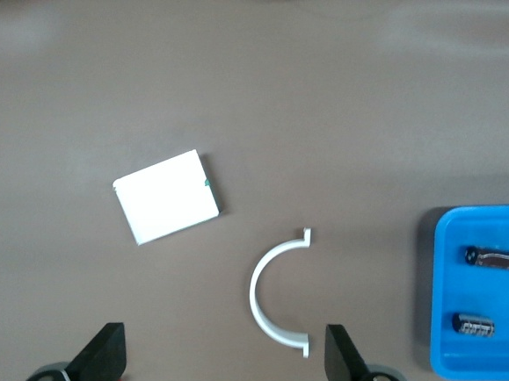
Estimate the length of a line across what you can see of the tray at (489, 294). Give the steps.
Physical size ≈ 26.3 cm
Edges: (477, 206), (477, 380)
Size in the image = 380 - 206 = 174 px
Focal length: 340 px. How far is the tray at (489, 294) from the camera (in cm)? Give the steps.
Depth = focal length · physical size / size in the image = 340 · 26.3 / 174 = 51.4 cm
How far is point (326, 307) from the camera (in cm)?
53.8
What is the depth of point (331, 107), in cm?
49.9
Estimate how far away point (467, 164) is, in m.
0.50
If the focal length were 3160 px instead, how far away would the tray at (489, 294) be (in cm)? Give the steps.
Depth = focal length · physical size / size in the image = 3160 · 26.3 / 174 = 477.6 cm
